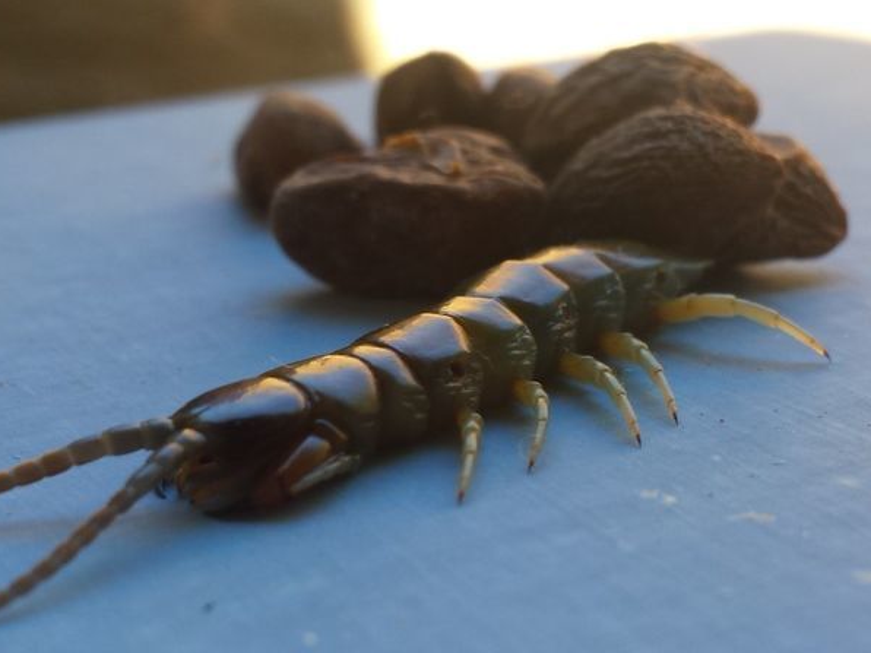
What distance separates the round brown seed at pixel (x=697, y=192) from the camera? 11.1 centimeters
